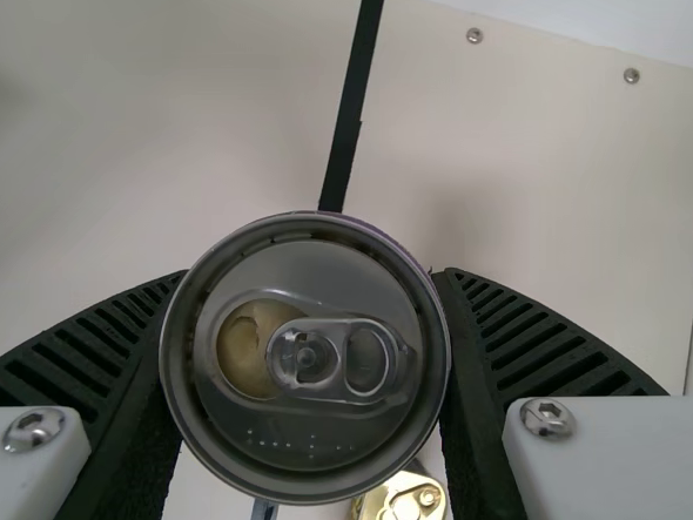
depth of the spot at 283,119 (centimetres) = 36
the spot at 664,331 behind the spot at 601,357 (depth) (centimetres) = 29
Euclidean distance the spot at 664,331 to the spot at 601,357 (centimetres) = 36
the spot at 417,1 camera depth (centimetres) = 38
depth reading for the spot at 55,141 (centimetres) = 35
depth of the spot at 505,39 (centimetres) = 38
the spot at 455,58 z-depth (centimetres) = 37
